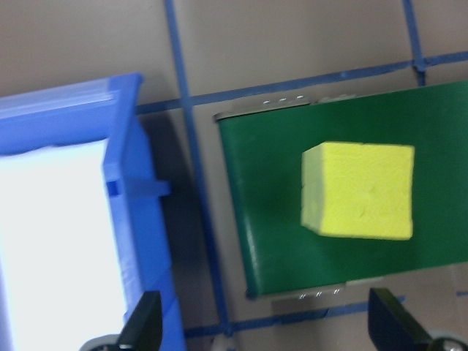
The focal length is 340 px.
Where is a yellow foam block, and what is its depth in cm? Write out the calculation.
Location: (356, 184)
Edges: (302, 189), (411, 191)
Size in pixels = sqrt((411 - 302)^2 + (191 - 189)^2) = 109 px
Physical size: about 7.8 cm
Depth = focal length * physical size / size in pixels = 340 * 7.8 / 109 = 24.3 cm
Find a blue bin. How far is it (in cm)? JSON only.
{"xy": [90, 111], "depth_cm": 29.2}
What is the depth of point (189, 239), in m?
0.348
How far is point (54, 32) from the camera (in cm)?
36.2
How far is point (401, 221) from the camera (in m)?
0.229
